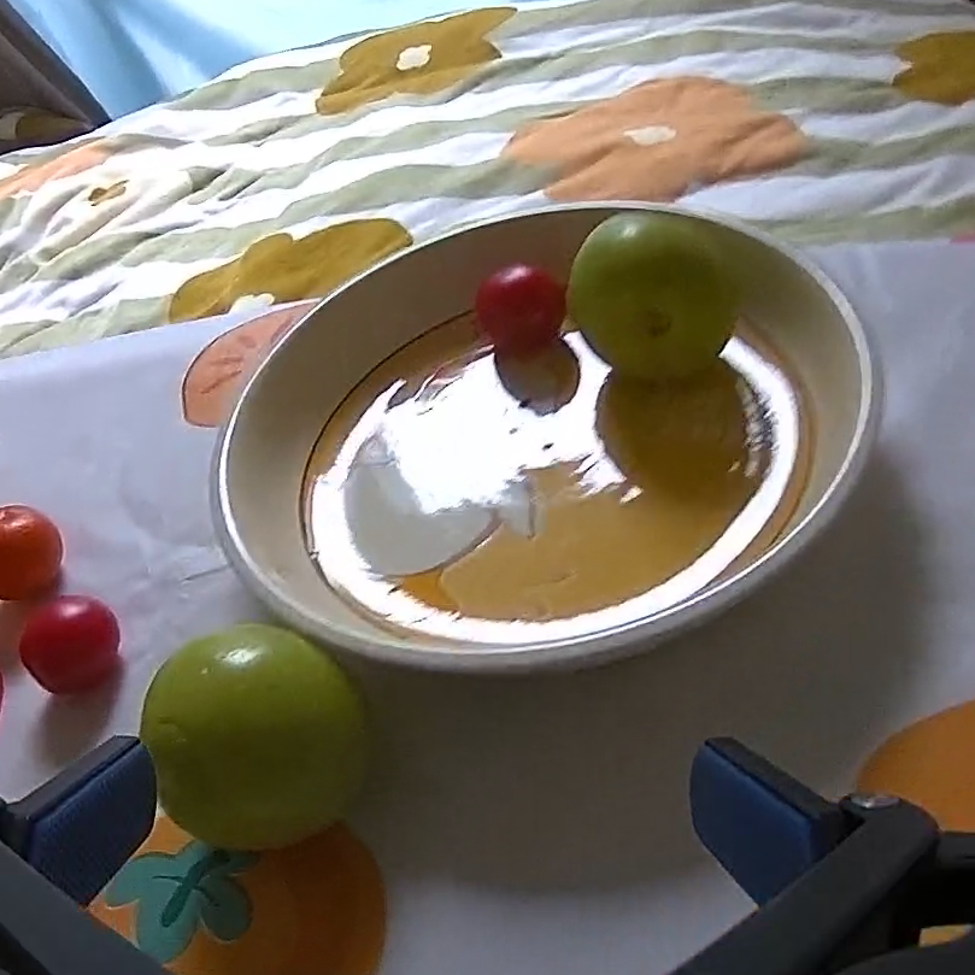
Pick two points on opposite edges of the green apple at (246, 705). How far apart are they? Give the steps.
Actual size ≈ 5.3 cm
Edge pixels: (224, 630), (287, 843)
Apparent size = √((287 - 224)² + (843 - 630)²) = 222 px
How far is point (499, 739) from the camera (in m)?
0.222
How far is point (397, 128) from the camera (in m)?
0.967
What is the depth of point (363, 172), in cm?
90.0
